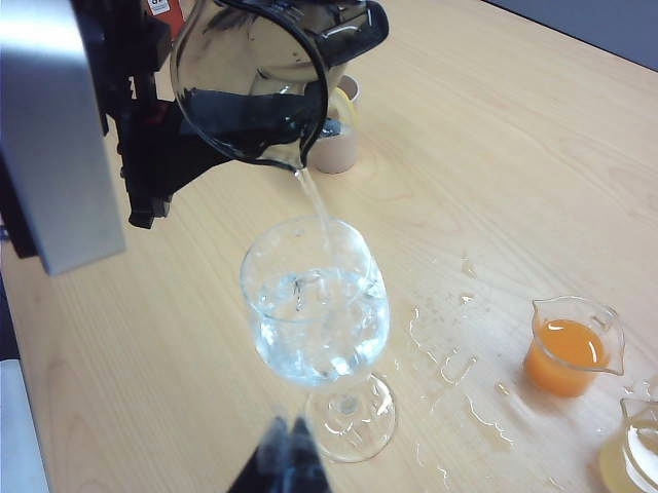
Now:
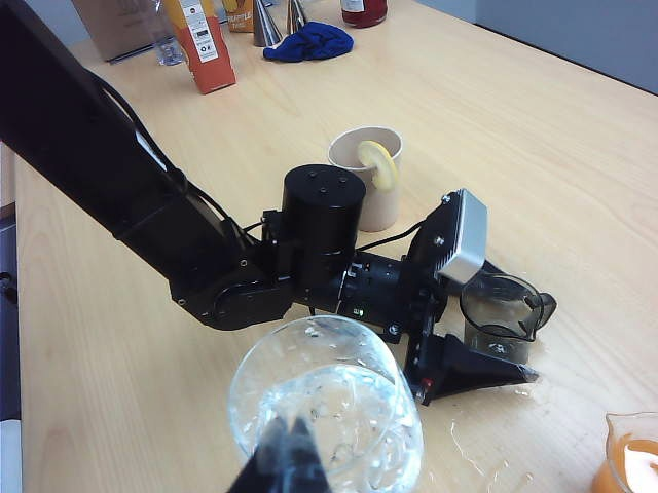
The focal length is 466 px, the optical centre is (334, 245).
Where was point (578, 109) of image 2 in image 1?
[515, 55]
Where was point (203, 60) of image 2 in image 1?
[155, 12]
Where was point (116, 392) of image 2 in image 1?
[109, 325]
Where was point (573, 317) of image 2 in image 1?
[508, 235]
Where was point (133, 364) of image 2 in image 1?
[121, 300]
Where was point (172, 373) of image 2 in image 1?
[160, 305]
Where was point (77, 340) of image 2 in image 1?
[63, 284]
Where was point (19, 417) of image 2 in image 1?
[17, 357]
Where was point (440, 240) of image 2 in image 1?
moved
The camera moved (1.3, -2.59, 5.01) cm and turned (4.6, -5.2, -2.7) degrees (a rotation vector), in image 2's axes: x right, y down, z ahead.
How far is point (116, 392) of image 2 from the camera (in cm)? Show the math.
Match in image 1: (109, 325)
Lens distortion: small
With the camera's turn undone = (109, 325) rotated by (-4.6, 5.2, 2.7) degrees = (152, 351)
Shift in y = 351 - 392 = -41 px
Pixels from centre = 351 - 245 = 106 px
Depth = (focal length × move down - pixels from centre × move ahead) / shift = (466 × (-2.59) - 106 × 5.01) / (-41) = (-1206.94 - 531.06) / (-41) = -1738 / (-41) = 42.4 cm
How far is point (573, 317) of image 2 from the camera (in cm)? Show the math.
Match in image 1: (508, 235)
Lens distortion: small
With the camera's turn undone = (508, 235) rotated by (-4.6, 5.2, 2.7) degrees = (558, 282)
Shift in y = 282 - 317 = -35 px
Pixels from centre = 282 - 245 = 37 px
Depth = (focal length × move down - pixels from centre × move ahead) / shift = (466 × (-2.59) - 37 × 5.01) / (-35) = (-1206.94 - 185.37) / (-35) = -1392.31 / (-35) = 39.8 cm
